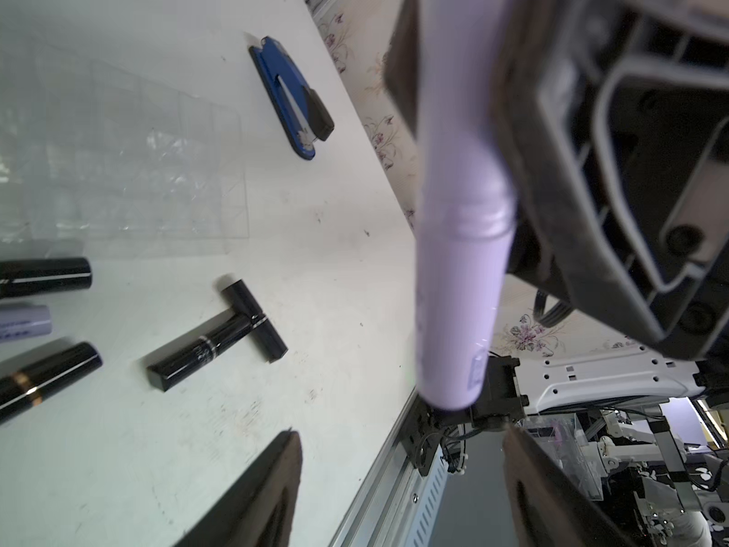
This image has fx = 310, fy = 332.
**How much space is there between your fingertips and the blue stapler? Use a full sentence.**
The distance separating the blue stapler from the fingertips is 44 cm.

